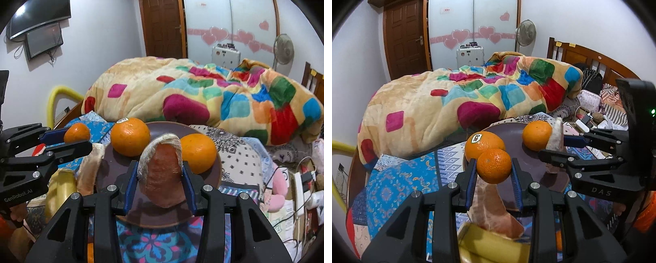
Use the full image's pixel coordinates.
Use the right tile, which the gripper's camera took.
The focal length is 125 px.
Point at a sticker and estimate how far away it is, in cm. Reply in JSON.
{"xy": [477, 138], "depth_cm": 18.8}
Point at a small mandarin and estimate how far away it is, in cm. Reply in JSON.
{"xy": [494, 166], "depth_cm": 9.9}
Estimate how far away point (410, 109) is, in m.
0.40
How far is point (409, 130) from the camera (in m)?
0.36
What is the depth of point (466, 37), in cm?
147.7
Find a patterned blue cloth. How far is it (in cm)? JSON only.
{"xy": [399, 182], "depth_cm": 17.8}
